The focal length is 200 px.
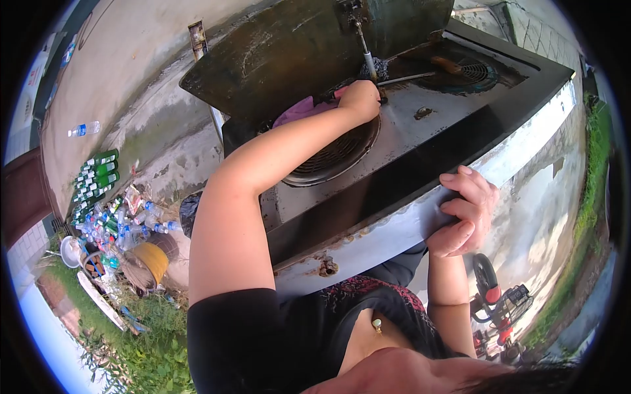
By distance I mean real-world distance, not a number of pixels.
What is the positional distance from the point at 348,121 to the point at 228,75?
21.4 centimetres

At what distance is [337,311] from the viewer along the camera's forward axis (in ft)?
0.67

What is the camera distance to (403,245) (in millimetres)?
194

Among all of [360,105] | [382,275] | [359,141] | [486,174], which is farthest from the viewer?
[382,275]

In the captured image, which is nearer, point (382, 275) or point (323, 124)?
point (323, 124)

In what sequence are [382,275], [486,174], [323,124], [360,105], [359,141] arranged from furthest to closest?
[382,275]
[359,141]
[360,105]
[323,124]
[486,174]

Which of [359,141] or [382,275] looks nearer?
[359,141]

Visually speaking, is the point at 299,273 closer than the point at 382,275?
Yes

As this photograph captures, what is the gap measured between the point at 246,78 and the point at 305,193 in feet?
0.77

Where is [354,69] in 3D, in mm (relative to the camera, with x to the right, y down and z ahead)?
(103, -319, 410)

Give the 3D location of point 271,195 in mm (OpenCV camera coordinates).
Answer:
(-78, -10, 376)

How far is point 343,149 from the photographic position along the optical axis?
0.35 meters

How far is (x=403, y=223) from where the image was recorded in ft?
0.59

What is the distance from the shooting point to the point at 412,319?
212 millimetres

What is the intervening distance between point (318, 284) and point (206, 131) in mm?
984

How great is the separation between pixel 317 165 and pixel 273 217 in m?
0.12

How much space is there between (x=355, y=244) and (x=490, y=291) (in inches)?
55.07

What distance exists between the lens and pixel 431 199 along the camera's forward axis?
0.17 metres

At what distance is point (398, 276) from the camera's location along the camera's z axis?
48.9 cm

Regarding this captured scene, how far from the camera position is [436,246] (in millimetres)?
169

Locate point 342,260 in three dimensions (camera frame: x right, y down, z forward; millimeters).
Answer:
(30, 61, 200)

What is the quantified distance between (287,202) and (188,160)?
0.92 meters

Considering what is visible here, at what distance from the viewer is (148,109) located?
0.67 meters
